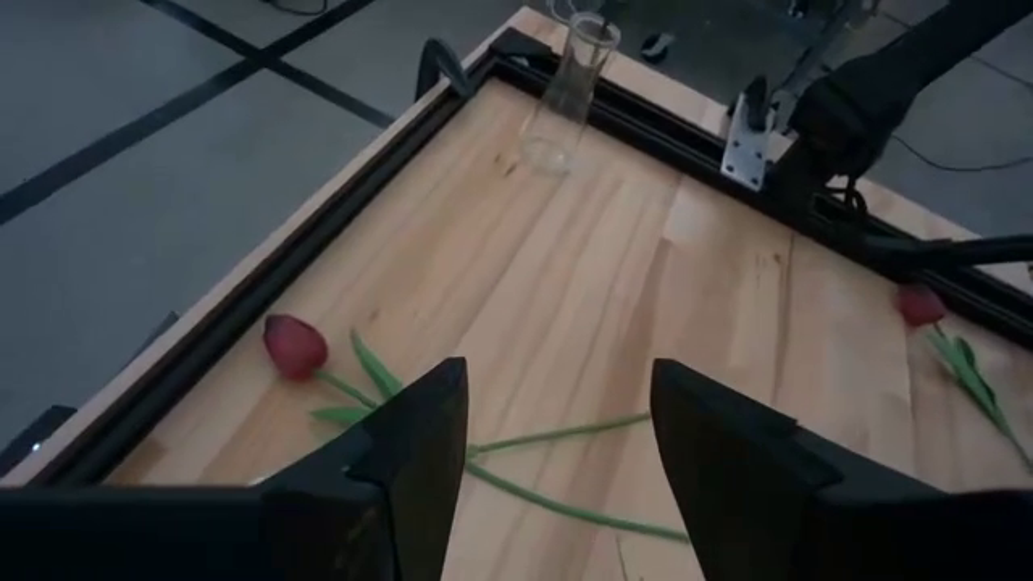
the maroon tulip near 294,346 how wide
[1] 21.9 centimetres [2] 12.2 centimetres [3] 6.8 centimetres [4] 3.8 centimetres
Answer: [4]
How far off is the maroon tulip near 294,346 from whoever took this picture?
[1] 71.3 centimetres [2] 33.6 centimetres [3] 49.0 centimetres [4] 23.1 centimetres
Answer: [2]
